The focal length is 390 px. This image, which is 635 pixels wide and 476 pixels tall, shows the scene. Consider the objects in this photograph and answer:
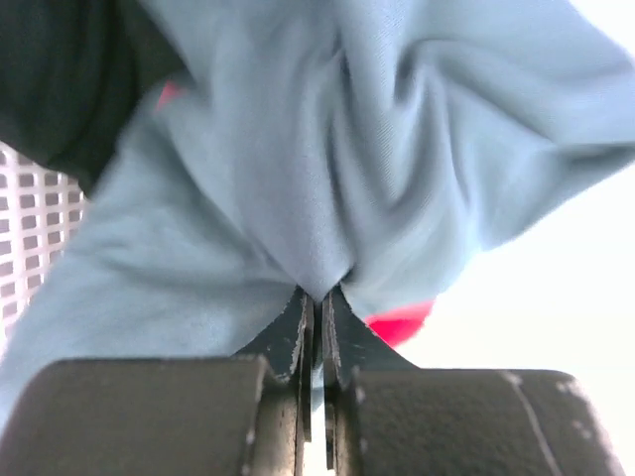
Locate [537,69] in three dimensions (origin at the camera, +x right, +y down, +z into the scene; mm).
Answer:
(80, -63, 144)

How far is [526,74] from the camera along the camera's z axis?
5.67 inches

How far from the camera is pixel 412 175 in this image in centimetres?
14.0

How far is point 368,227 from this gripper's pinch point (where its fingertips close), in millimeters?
31

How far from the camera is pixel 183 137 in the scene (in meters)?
0.160

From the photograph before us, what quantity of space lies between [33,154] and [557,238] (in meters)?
0.343

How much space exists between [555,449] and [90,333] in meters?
0.171

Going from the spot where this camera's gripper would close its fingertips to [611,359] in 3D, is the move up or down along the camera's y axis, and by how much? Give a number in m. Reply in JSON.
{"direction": "down", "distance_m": 0.081}

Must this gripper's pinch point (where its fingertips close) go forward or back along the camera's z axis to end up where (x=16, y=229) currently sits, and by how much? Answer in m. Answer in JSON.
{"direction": "forward", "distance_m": 0.041}

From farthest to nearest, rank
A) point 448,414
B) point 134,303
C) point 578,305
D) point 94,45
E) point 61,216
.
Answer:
point 578,305
point 61,216
point 94,45
point 134,303
point 448,414

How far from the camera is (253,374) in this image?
0.036 metres

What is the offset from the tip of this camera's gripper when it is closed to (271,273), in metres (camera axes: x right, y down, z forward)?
(-0.018, -0.005, 0.002)

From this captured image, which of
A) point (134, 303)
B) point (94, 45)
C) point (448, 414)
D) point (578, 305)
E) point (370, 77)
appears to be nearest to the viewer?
point (448, 414)

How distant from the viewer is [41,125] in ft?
0.598

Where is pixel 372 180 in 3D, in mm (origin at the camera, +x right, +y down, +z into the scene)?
(18, -21, 139)

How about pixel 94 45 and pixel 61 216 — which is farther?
pixel 61 216

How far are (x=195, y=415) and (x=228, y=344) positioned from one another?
11.8cm

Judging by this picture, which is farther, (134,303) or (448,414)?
(134,303)

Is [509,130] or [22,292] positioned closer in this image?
[509,130]

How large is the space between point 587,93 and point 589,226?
0.647ft

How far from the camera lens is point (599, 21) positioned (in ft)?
0.884

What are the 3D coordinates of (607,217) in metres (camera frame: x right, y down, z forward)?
(0.220, -0.017, 0.298)

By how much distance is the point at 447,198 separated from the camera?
139 millimetres

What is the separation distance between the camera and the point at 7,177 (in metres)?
0.185

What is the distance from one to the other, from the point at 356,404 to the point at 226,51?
0.154m

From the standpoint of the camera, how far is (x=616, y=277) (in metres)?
0.307

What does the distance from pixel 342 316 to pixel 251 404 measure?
0.070m
